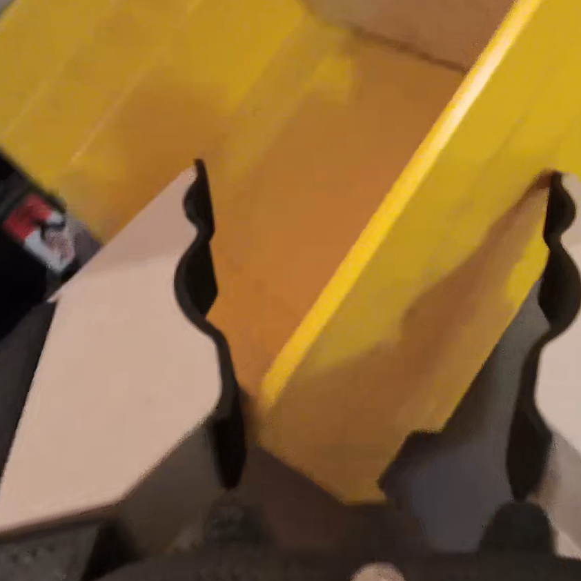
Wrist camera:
Looking through the camera, the point at (492, 437) is about 0.166 meters away.
Of the point at (107, 76) and the point at (91, 473), the camera is closer to the point at (91, 473).
Checking the point at (408, 383) against the point at (310, 356), the one with less depth is the point at (310, 356).
Measured from the camera, the point at (283, 97) is 0.263 meters away.
Seen from the camera, the point at (125, 285) lies at a depth of 0.098 meters.
Measured in 3D, the distance from the point at (107, 76) to the point at (283, 97) is 0.077 meters.
